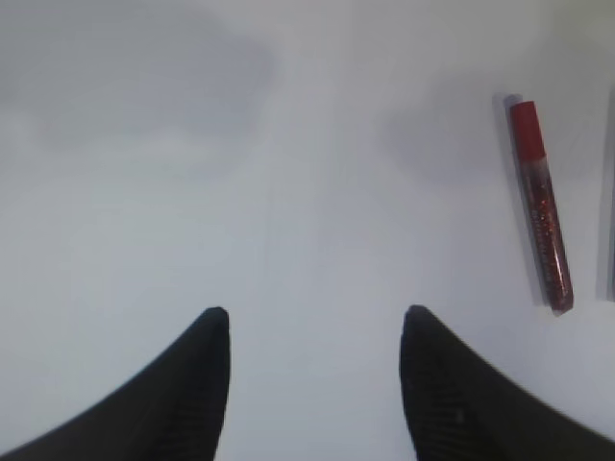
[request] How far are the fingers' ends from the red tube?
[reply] approx 20.2cm
